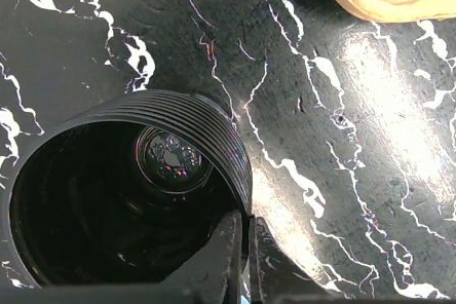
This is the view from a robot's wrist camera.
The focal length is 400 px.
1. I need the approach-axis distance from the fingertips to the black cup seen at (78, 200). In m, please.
It's 0.029 meters.
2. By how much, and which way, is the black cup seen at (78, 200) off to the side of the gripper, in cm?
It comes to 8.0 centimeters left.
